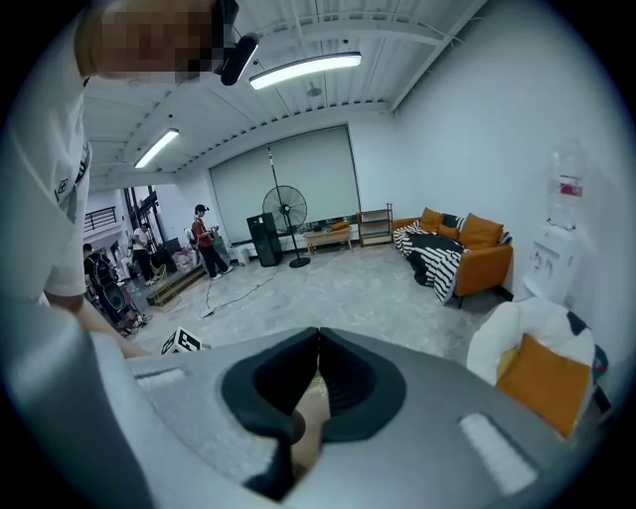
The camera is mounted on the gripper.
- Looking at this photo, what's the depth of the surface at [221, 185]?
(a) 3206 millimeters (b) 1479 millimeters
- (a) 3206 millimeters
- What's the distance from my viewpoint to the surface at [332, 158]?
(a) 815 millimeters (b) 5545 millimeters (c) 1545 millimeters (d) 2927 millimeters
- (d) 2927 millimeters
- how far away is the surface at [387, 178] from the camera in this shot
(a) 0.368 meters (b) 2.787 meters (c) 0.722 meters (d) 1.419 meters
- (b) 2.787 meters
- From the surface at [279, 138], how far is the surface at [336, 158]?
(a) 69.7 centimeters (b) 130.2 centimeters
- (b) 130.2 centimeters
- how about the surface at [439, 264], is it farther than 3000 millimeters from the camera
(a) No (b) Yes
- (a) No
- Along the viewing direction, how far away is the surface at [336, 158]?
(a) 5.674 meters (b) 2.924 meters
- (b) 2.924 meters
